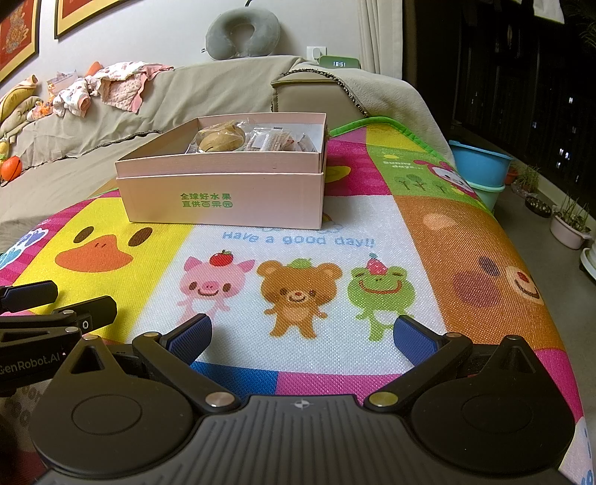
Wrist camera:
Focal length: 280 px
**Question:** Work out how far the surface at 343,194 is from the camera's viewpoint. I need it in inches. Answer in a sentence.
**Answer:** The surface at 343,194 appears at a camera distance of 11.1 inches.

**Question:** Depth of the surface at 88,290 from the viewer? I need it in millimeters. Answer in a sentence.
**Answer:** The surface at 88,290 has a depth from the camera of 169 millimeters.

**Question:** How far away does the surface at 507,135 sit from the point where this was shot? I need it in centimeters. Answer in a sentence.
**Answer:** The estimated depth of the surface at 507,135 from the camera is 197.1 centimeters.

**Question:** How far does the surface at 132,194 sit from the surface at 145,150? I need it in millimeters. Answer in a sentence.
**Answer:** The real-world distance between the surface at 145,150 and the surface at 132,194 is approximately 59 millimeters.

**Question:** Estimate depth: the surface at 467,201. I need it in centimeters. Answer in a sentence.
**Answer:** From the viewpoint of this photo, the surface at 467,201 is 28.0 centimeters away.

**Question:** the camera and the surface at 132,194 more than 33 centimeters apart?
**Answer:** no

